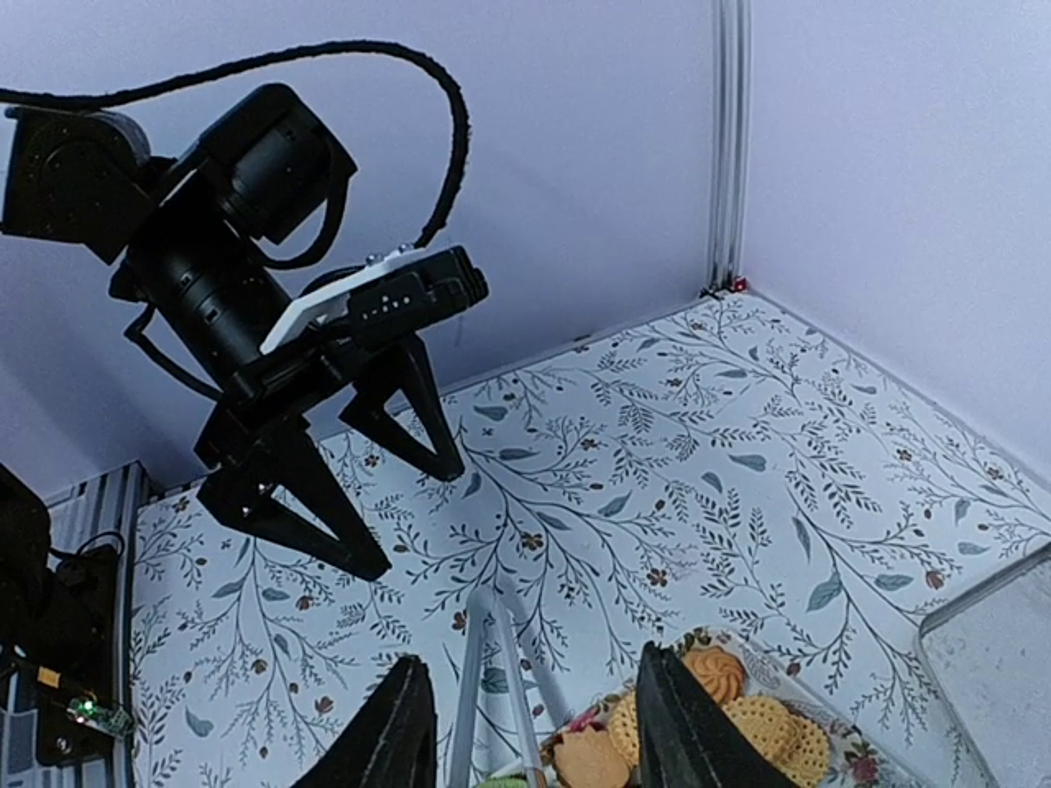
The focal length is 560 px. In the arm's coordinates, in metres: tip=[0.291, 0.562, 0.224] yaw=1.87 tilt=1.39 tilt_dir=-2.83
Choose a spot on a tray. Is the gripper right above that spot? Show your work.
Tray: at (859, 764)
Going straight down, the gripper lands: below the image
Error right in the image ≈ 0.155 m
Error up in the image ≈ 0.013 m
Image right, in the arm's axes = (cos(yaw), sin(yaw)) = (cos(1.87), sin(1.87)) = (-0.295, 0.956)
Image up, in the arm's axes = (-sin(yaw), cos(yaw)) = (-0.956, -0.295)
Move = error right × image right + error up × image up = 0.155 × (-0.295, 0.956) + 0.013 × (-0.956, -0.295) = (-0.058, 0.144) m
Target = tip + move = (0.291, 0.562) + (-0.058, 0.144) = (0.233, 0.706) m
Distance to move = √((-0.058)² + 0.144²) = 0.155 m
Lined up (within 0.02 m)? 0.155 ≥ 0.02, so no
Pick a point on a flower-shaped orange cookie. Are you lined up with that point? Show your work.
Flower-shaped orange cookie: at (716, 668)
Going straight down, the gripper lands: below the image
Error right in the image ≈ 0.084 m
Error up in the image ≈ 0.084 m
Image right, in the arm's axes = (cos(yaw), sin(yaw)) = (cos(1.87), sin(1.87)) = (-0.295, 0.956)
Image up, in the arm's axes = (-sin(yaw), cos(yaw)) = (-0.956, -0.295)
Move = error right × image right + error up × image up = 0.084 × (-0.295, 0.956) + 0.084 × (-0.956, -0.295) = (-0.105, 0.056) m
Target = tip + move = (0.291, 0.562) + (-0.105, 0.056) = (0.186, 0.618) m
Distance to move = √((-0.105)² + 0.056²) = 0.119 m
Lined up (within 0.02 m)? 0.119 ≥ 0.02, so no
